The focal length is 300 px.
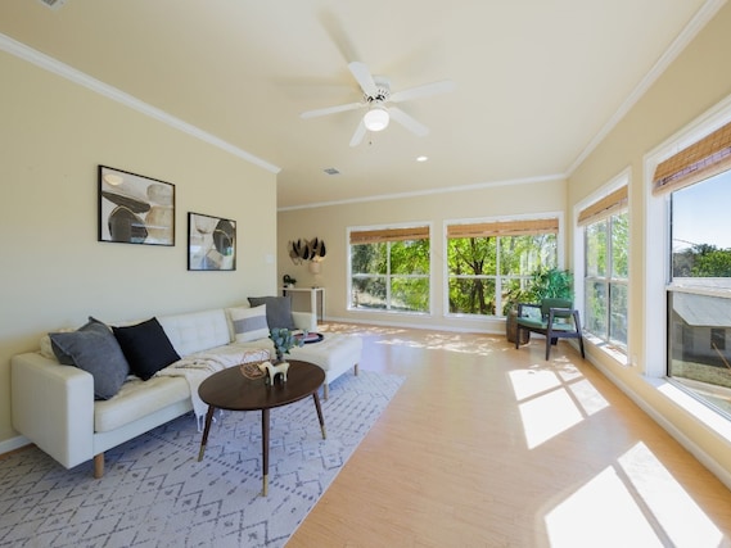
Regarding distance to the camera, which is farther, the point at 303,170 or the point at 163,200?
the point at 303,170

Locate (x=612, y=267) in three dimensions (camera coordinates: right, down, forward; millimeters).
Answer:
(2855, -77, 3637)

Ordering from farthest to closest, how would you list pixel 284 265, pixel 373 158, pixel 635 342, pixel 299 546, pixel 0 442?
pixel 284 265
pixel 373 158
pixel 635 342
pixel 0 442
pixel 299 546

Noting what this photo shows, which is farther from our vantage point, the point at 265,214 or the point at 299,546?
the point at 265,214

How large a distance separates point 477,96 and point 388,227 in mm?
3623

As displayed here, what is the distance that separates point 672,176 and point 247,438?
3546 millimetres

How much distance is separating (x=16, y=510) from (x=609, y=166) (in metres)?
5.28

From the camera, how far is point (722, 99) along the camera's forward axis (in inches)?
70.6

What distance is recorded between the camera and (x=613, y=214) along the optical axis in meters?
3.36

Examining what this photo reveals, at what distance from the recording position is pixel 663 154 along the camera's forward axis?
2.39 meters

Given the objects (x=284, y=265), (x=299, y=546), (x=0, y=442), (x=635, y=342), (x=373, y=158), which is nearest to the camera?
(x=299, y=546)

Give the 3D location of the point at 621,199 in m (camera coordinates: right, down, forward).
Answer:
(2.52, -0.74, 3.10)

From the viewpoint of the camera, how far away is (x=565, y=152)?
13.1 feet

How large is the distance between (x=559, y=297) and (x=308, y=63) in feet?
14.6

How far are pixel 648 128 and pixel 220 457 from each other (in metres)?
4.05

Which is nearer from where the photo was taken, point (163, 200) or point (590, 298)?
point (163, 200)

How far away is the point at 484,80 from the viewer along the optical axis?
2401mm

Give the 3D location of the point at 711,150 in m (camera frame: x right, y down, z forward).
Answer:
(2.00, -0.72, 1.85)

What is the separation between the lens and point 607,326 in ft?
12.3

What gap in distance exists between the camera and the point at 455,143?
3.58 metres

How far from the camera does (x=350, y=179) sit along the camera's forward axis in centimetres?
491

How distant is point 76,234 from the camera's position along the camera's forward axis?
2.20m

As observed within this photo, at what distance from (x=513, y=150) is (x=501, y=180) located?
134 centimetres
